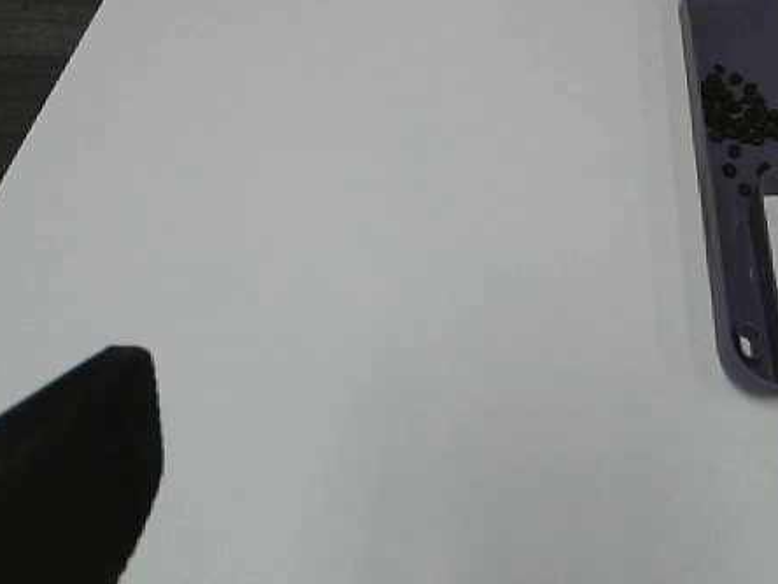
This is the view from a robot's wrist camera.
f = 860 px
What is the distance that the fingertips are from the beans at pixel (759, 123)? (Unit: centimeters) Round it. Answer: 44 cm.
